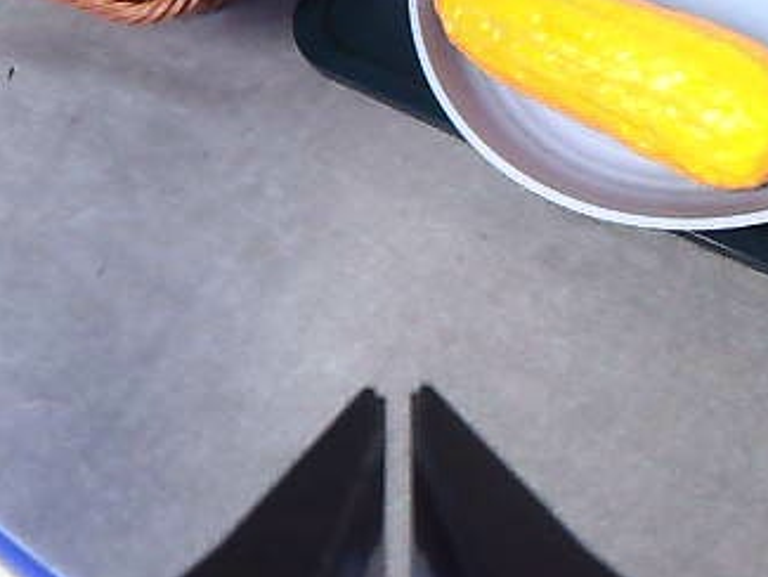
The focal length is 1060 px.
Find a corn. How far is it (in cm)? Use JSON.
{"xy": [674, 83], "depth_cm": 32.0}
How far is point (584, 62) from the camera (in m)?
0.335
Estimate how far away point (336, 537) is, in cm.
8.5
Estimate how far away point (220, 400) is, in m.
0.382
